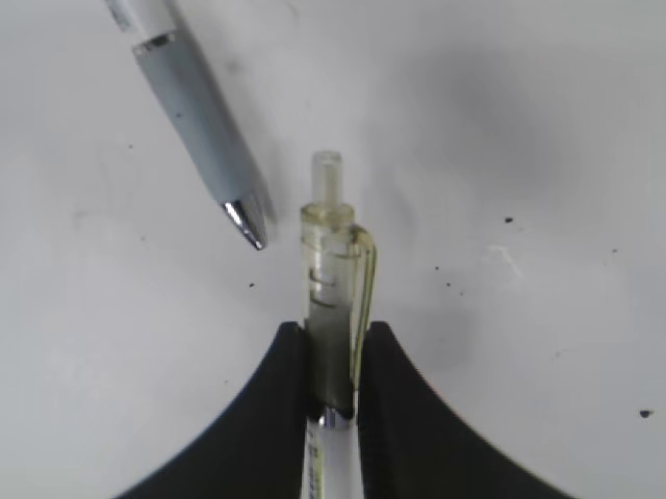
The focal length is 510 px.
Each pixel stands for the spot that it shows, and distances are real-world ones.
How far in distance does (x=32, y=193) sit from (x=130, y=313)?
0.145ft

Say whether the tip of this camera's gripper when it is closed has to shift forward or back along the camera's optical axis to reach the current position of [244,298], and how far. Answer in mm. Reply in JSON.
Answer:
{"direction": "forward", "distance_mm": 31}

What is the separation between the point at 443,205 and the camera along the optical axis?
133 mm

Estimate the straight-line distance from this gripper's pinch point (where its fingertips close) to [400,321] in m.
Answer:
0.036

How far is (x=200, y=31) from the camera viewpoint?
119 millimetres

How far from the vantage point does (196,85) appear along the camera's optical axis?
117mm

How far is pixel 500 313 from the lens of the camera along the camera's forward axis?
14.6 centimetres

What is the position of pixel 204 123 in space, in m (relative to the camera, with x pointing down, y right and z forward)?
(-0.025, -0.030, 0.119)

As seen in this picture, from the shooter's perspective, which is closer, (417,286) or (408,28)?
(408,28)

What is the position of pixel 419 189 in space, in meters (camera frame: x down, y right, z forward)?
(-0.010, 0.022, 0.132)

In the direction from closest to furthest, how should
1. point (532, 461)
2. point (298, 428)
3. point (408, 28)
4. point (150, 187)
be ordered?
point (298, 428)
point (408, 28)
point (150, 187)
point (532, 461)

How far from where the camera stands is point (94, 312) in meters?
0.159

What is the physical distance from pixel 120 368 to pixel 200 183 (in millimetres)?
74

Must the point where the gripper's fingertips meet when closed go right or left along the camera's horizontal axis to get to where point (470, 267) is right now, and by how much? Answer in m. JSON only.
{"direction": "right", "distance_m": 0.039}

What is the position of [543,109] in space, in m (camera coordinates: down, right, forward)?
(-0.028, 0.049, 0.121)

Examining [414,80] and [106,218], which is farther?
[106,218]

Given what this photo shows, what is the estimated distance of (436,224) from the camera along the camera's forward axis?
136 mm

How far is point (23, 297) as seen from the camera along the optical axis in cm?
15.9

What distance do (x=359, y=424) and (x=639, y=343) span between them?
0.090 meters

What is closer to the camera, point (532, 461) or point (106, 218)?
point (106, 218)

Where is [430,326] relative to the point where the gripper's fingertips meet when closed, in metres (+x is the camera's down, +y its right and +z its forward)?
(0.003, 0.029, 0.029)

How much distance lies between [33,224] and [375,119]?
0.331 ft

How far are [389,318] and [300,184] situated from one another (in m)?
0.049

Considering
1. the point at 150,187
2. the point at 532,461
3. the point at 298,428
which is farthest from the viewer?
the point at 532,461

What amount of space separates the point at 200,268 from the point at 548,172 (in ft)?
0.321

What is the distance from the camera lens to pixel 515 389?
0.518 ft

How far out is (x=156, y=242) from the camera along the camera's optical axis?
146 millimetres
